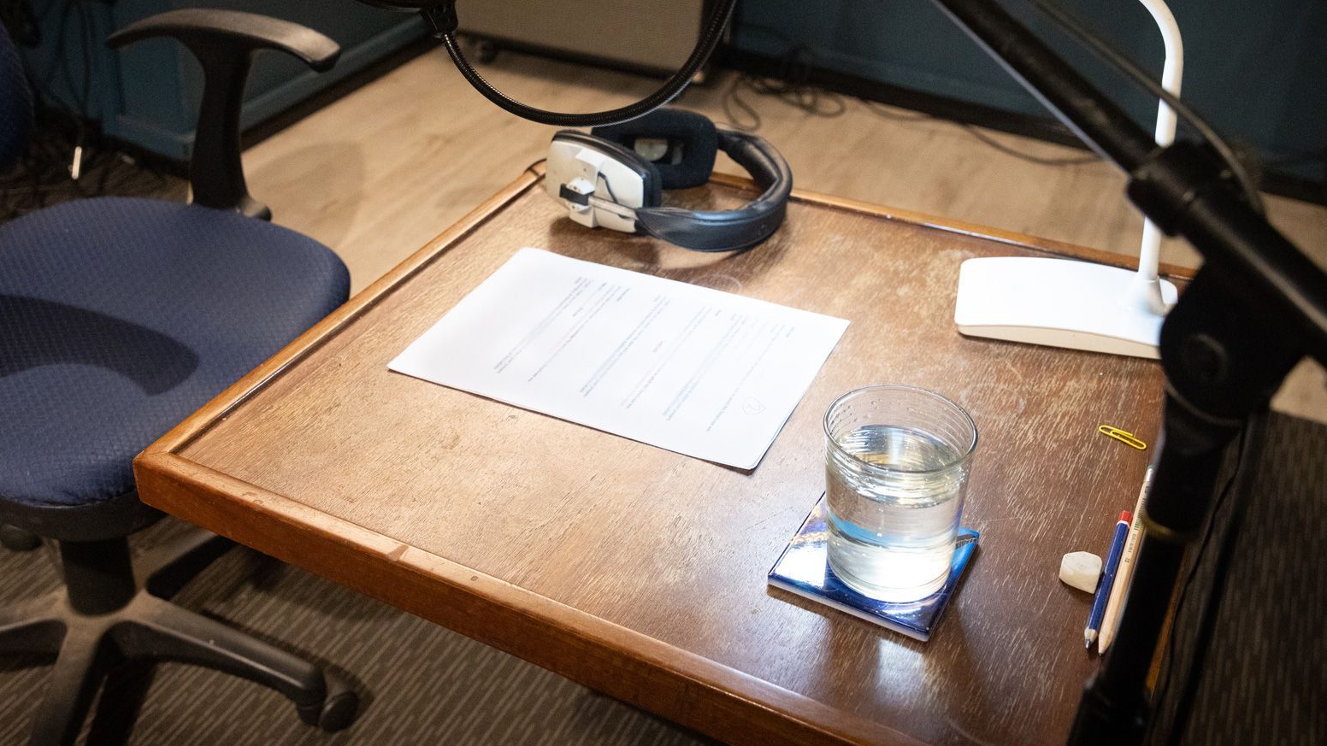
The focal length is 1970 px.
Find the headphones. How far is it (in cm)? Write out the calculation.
Position in the image: (660, 165)
Edge pixels: (548, 165), (786, 193)
Size in the image = √((786 − 548)² + (193 − 165)²) = 240 px
Real size ≈ 21.1 cm
Distance = focal length × real size ÷ size in the image = 1970 × 21.1 ÷ 240 = 173.2 cm
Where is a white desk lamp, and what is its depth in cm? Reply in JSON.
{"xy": [1036, 279], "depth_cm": 164.6}
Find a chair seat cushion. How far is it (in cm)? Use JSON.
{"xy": [85, 343], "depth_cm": 178.6}
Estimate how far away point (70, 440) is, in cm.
166.5
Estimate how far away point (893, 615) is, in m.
1.314
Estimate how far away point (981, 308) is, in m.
1.618
